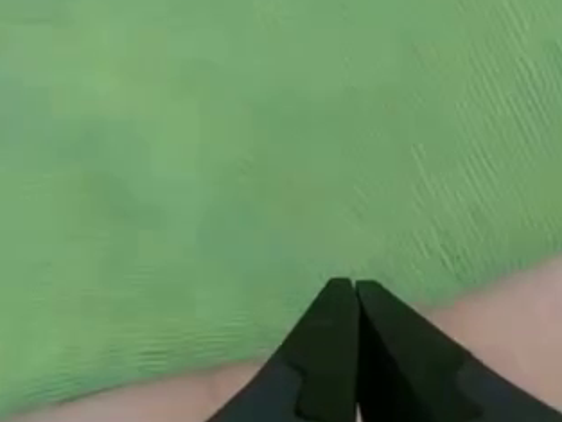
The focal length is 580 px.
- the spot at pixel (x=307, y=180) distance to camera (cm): 16.8
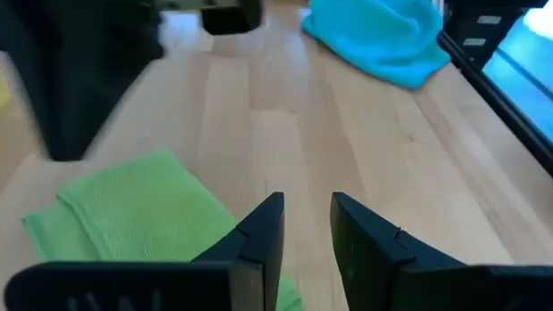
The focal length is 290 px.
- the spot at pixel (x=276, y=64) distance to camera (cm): 36.0
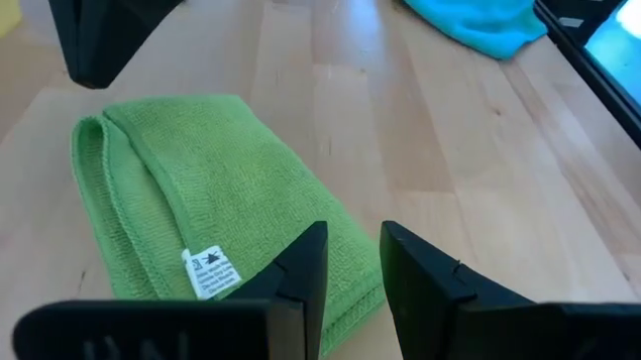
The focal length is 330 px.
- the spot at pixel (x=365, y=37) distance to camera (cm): 31.8
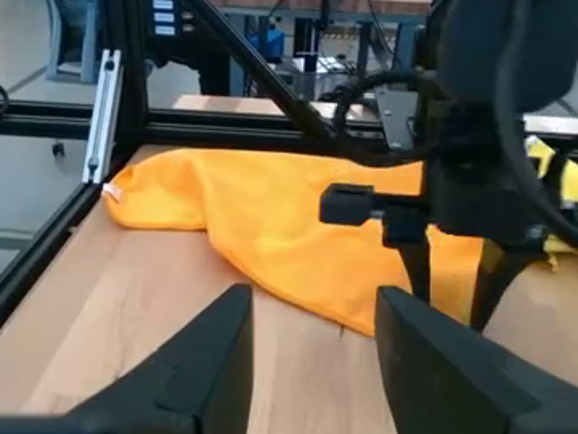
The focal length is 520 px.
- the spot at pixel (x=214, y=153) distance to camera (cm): 52.6
